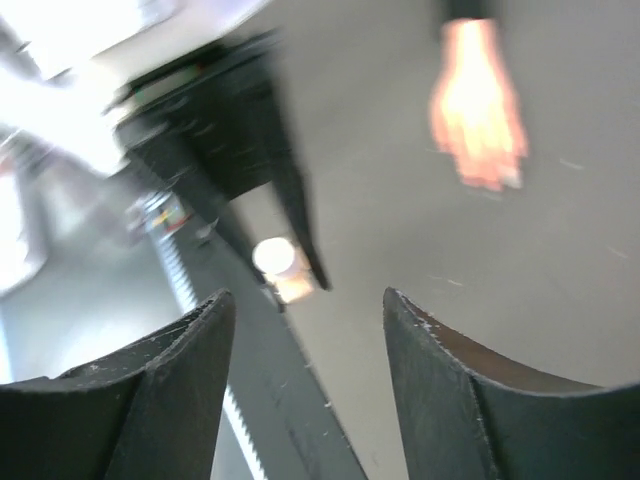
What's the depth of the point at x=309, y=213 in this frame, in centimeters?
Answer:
around 20.3 cm
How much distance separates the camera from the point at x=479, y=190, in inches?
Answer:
around 19.3 in
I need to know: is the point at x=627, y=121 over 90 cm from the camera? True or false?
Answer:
false
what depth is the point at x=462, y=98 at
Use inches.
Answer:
around 19.1 in
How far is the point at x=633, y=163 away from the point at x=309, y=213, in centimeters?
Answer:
around 44.8 cm
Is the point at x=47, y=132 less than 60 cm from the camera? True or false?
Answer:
true
